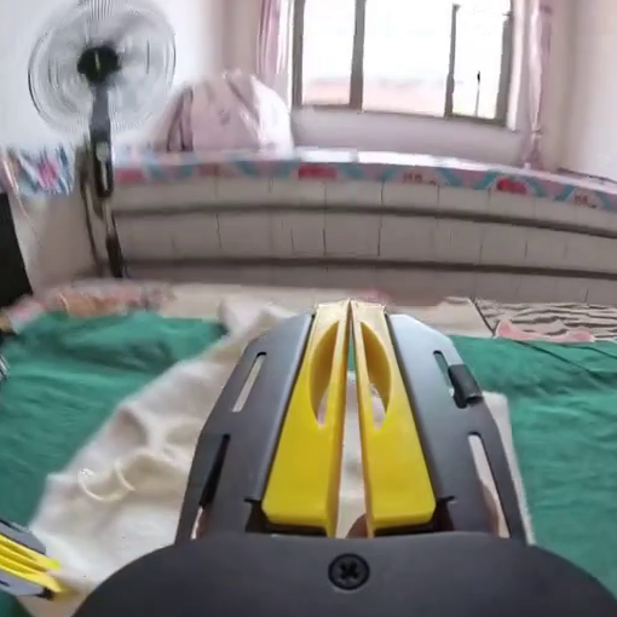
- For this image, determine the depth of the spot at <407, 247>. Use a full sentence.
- Along the camera's viewing axis, the spot at <407, 247> is 1.48 m out.
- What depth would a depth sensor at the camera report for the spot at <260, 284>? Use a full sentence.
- The camera is separated from the spot at <260, 284> by 1.58 m.
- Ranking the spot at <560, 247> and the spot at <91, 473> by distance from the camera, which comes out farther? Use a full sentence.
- Ranking the spot at <560, 247> and the spot at <91, 473> by depth, the farther comes out as the spot at <560, 247>.
